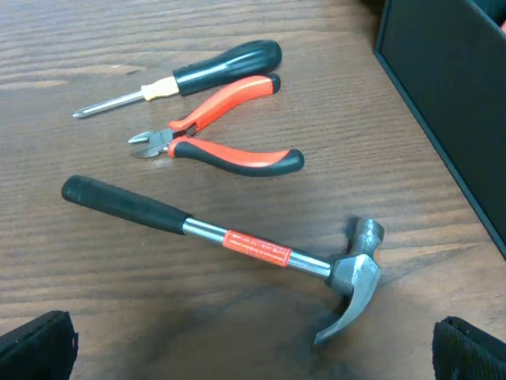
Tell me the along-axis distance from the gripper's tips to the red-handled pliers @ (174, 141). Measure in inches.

Approximately 5.9 inches.

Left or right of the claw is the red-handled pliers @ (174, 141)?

Left.

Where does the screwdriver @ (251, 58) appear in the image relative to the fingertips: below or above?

Above.

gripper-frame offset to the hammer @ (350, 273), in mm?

Right by 45 millimetres, down by 33 millimetres, forward by 70 millimetres.

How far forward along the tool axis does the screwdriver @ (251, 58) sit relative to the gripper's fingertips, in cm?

Approximately 19.8 centimetres.

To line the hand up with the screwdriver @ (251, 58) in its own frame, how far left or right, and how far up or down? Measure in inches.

Left by 0.1 inches, up by 2.0 inches.

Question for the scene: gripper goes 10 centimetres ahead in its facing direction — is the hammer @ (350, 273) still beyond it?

No.

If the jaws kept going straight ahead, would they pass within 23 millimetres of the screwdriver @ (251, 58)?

No.

